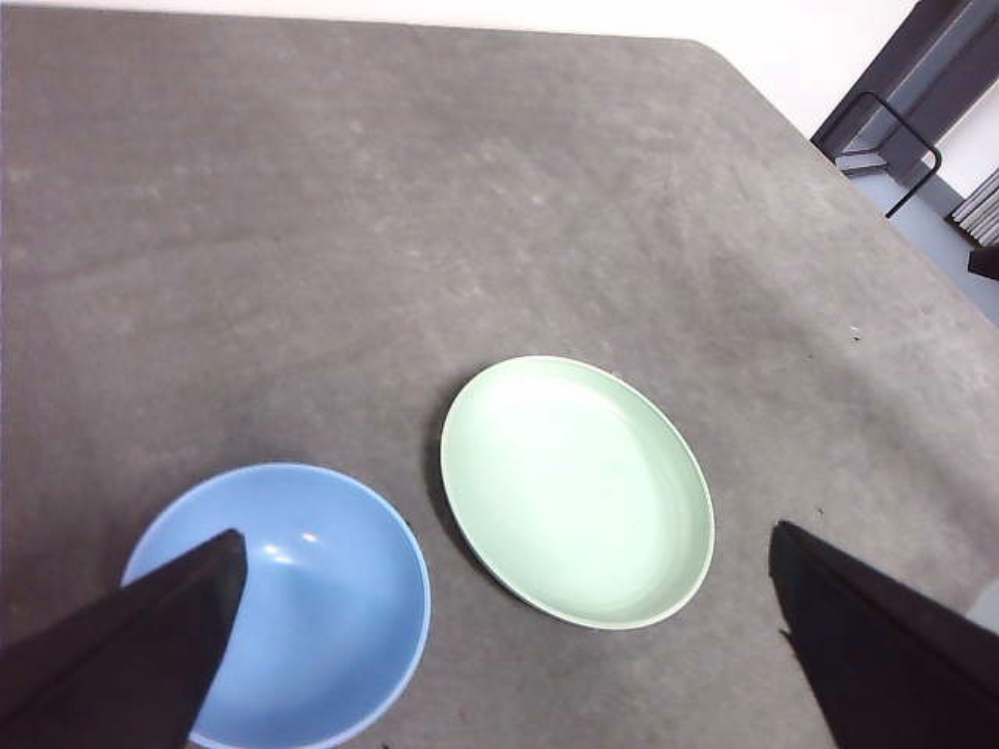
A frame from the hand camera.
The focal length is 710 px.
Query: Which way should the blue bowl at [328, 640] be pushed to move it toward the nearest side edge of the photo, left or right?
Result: left
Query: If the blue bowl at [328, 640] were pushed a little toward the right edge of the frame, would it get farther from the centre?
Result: no
